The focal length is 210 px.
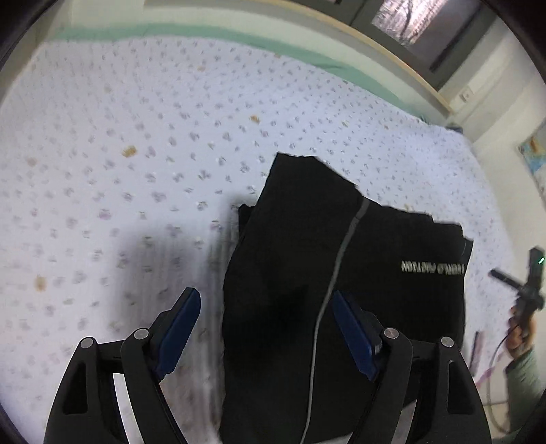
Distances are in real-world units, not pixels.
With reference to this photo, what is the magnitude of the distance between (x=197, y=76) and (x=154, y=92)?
99 millimetres

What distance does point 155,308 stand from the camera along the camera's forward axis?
0.182 m

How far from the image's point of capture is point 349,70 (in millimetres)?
503

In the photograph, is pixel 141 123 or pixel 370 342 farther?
pixel 141 123

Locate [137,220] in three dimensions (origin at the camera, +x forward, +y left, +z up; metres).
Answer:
(0.205, 0.150, 0.015)

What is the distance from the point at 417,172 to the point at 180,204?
612 millimetres

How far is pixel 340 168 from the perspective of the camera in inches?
14.18

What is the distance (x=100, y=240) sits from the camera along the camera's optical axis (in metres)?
0.180

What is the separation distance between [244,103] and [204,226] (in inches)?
9.93

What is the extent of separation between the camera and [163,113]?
0.268m

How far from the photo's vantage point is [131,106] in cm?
25.0

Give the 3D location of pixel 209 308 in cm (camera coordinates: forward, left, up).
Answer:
(20.4, 6.3, -7.7)

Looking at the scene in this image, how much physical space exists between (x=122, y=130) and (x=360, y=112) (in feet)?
1.858

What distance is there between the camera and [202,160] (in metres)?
0.264

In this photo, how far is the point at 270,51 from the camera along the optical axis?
1.334 feet

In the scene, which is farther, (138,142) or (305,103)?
(305,103)

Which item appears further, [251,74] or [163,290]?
[251,74]

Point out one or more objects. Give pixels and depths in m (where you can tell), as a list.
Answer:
- black garment [341, 273]
- bedspread [153, 153]: 0.240 m
